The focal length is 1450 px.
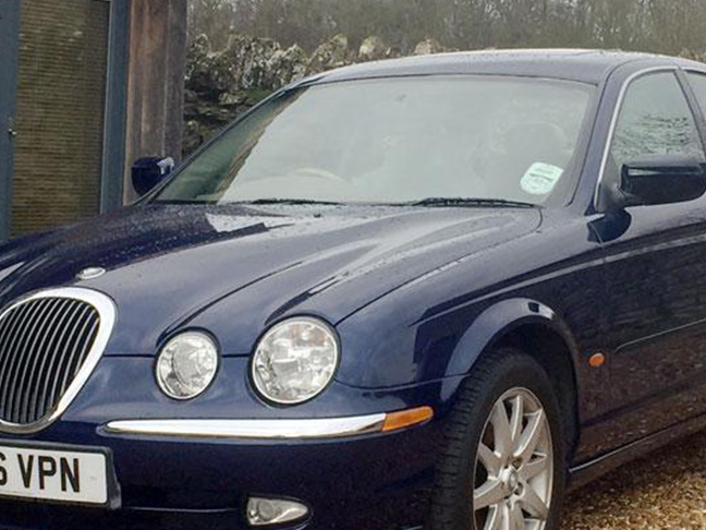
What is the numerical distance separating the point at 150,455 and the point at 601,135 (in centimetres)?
202

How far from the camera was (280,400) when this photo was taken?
3.42m

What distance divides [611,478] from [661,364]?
0.91 metres

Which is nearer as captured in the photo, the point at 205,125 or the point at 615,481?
the point at 615,481

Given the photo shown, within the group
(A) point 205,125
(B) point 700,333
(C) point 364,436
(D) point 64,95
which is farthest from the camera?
(A) point 205,125

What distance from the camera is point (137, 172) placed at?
5485mm

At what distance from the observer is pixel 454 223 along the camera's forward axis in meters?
4.21

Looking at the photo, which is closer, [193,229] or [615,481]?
[193,229]

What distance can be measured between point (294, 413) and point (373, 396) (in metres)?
0.20

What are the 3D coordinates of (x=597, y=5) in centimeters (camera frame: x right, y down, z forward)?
(550, -581, 3273)

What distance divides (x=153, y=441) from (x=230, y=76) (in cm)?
849

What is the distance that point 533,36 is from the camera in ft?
109

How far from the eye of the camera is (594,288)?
4381 millimetres

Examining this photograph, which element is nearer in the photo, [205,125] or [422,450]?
[422,450]

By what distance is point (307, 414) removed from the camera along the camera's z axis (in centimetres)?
340

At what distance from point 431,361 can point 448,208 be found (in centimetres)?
89

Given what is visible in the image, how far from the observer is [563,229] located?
4341mm

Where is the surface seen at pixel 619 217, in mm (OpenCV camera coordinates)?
(852, -151, 4627)

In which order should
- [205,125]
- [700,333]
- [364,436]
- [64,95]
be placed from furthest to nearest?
[205,125], [64,95], [700,333], [364,436]

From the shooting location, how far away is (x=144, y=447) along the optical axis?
3429 millimetres

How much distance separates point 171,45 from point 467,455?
521cm

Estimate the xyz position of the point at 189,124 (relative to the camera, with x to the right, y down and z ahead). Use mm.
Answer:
(-1327, -1132, 11752)

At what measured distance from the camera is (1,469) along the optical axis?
11.9 ft
